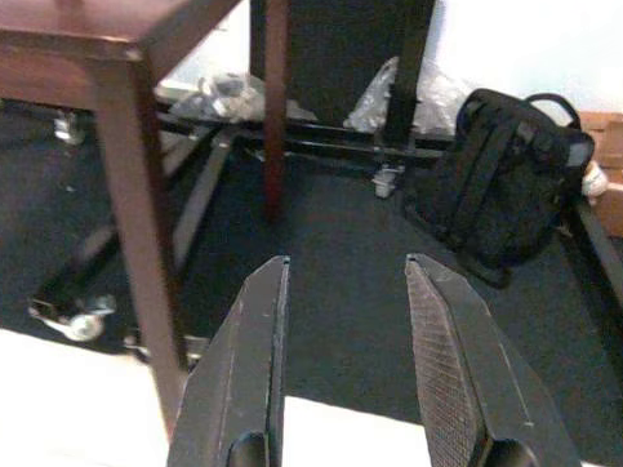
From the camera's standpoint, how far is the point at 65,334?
0.987 m

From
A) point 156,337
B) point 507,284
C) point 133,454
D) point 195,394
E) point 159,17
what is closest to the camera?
point 195,394

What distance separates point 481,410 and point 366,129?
1302mm

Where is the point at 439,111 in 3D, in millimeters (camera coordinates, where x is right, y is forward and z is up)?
(333, 1361, 320)

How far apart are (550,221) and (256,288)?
1.202 metres

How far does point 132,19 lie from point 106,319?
0.712m

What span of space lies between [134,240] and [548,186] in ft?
2.935

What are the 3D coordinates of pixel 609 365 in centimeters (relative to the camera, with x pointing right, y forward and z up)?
(54.9, 99.5, -24.3)

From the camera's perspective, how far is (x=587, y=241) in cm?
112.0

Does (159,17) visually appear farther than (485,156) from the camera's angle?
No

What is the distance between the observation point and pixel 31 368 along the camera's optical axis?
3.058 ft

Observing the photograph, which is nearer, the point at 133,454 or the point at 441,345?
the point at 441,345

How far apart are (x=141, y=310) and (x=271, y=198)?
2.036 ft

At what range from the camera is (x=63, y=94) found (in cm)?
46.1

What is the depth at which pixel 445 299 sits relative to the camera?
0.090m

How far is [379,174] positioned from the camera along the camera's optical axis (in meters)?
1.351

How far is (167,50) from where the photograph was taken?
472mm

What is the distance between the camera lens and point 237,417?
68 mm

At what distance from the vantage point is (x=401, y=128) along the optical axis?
4.270 ft

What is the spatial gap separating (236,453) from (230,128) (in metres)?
1.333

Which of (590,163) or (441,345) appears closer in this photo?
(441,345)

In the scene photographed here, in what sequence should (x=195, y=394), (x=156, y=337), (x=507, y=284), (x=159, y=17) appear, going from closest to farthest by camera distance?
(x=195, y=394)
(x=159, y=17)
(x=156, y=337)
(x=507, y=284)

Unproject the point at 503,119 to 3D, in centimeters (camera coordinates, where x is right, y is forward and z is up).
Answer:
(40.1, 109.2, 24.0)
